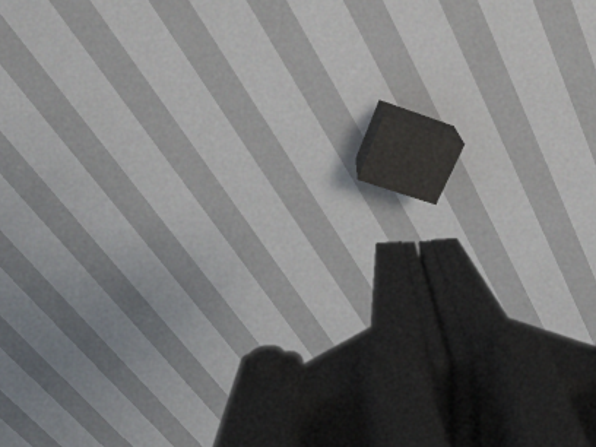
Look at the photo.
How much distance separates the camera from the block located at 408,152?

Roughly 21.2 centimetres from the viewpoint.

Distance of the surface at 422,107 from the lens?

Maybe 22.5 centimetres.

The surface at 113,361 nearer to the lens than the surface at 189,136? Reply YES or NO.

NO

